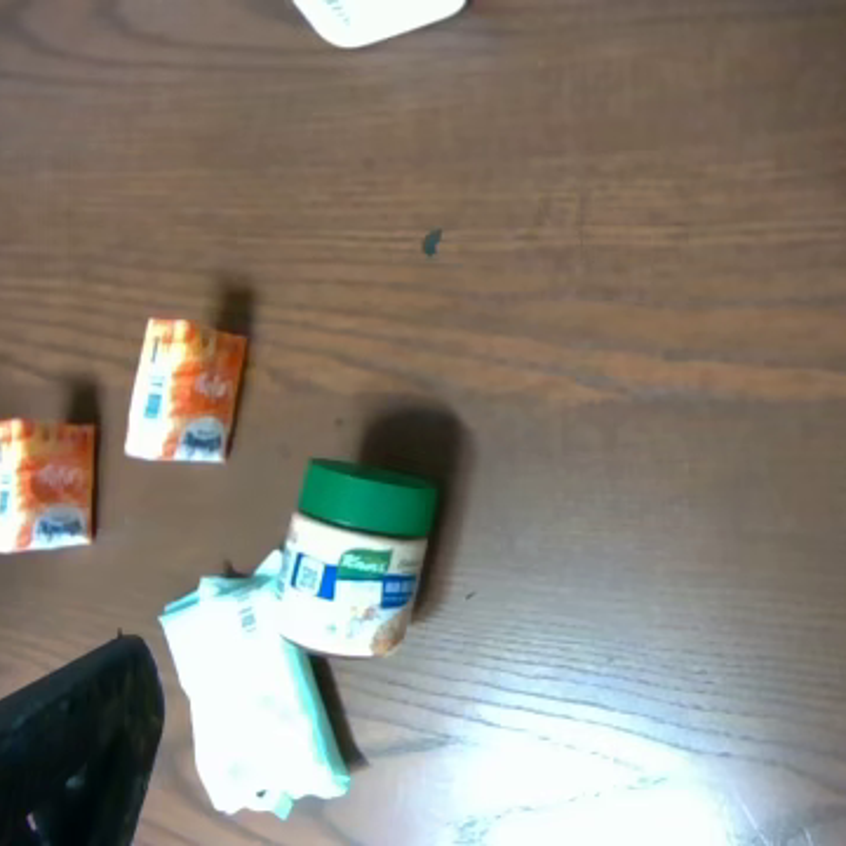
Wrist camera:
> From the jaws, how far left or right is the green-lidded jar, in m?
0.078m left
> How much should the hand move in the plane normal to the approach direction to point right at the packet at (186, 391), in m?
0.185m left, 0.083m down
